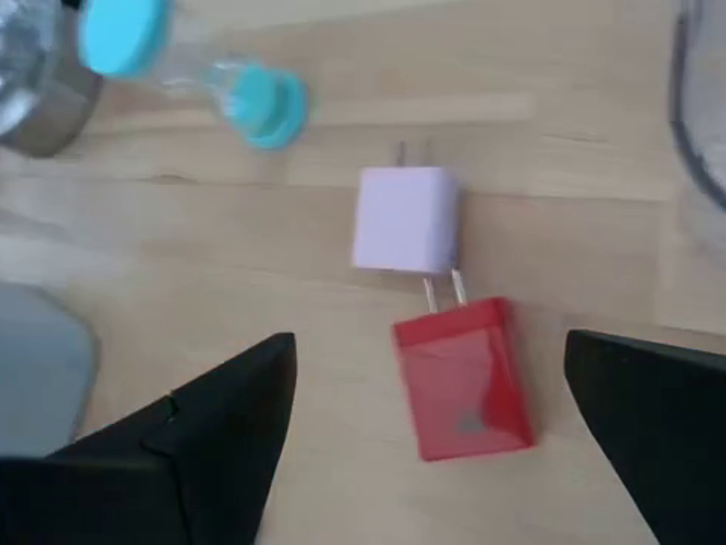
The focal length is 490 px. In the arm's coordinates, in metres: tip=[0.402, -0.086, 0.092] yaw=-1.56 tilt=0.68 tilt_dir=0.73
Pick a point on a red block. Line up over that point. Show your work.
Red block: at (468, 377)
Where the gripper would land: (535, 346)
Offset right in the image ≈ -0.019 m
Offset up in the image ≈ -0.011 m
Image right, in the arm's axes = (cos(yaw), sin(yaw)) = (cos(-1.56), sin(-1.56)) = (0.011, -1.000)
Image up, in the arm's axes = (-sin(yaw), cos(yaw)) = (1.000, 0.011)
Move = offset right * image right + offset up * image up = -0.019 * (0.011, -1.000) + (-0.011) * (1.000, 0.011) = (-0.011, 0.019) m
Goal = tip + move = (0.402, -0.086) + (-0.011, 0.019) = (0.391, -0.067) m
Distance to move = sqrt((-0.011)^2 + 0.019^2) = 0.022 m
Lined up before moving (within 0.02 m)? 0.022 >= 0.02, so no
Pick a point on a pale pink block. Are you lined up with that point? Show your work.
Pale pink block: at (409, 220)
Where the gripper would land: (535, 346)
Offset right in the image ≈ -0.042 m
Offset up in the image ≈ 0.050 m
Image right, in the arm's axes = (cos(yaw), sin(yaw)) = (cos(-1.56), sin(-1.56)) = (0.011, -1.000)
Image up, in the arm's axes = (-sin(yaw), cos(yaw)) = (1.000, 0.011)
Move = offset right * image right + offset up * image up = -0.042 * (0.011, -1.000) + 0.050 * (1.000, 0.011) = (0.050, 0.043) m
Goal = tip + move = (0.402, -0.086) + (0.050, 0.043) = (0.452, -0.043) m
Distance to move = sqrt(0.050^2 + 0.043^2) = 0.066 m
Lined up (within 0.02 m)? 0.066 >= 0.02, so no
